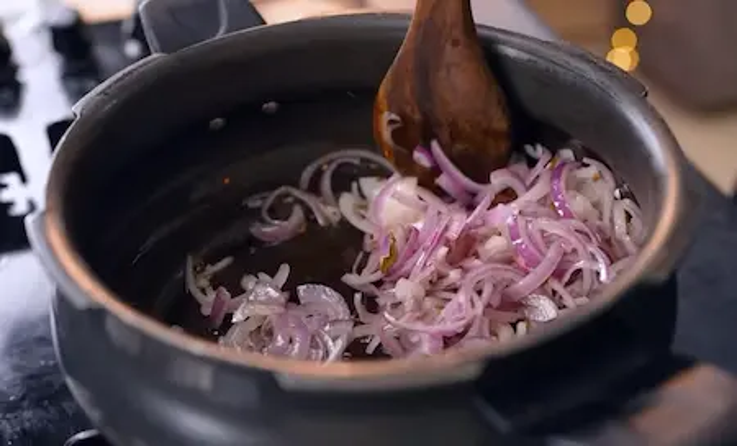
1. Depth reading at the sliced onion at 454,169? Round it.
About 28 inches.
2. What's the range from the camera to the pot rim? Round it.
Approximately 21 inches.
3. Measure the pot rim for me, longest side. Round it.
I make the pot rim about 8 inches.
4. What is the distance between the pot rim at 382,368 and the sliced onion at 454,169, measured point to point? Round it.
Roughly 7 inches in a straight line.
